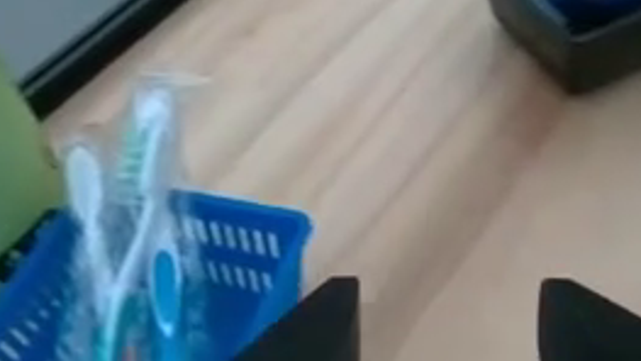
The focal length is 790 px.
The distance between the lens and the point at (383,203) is 397 millimetres.
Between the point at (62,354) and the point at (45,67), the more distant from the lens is the point at (45,67).
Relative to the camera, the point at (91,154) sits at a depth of 343 millimetres.
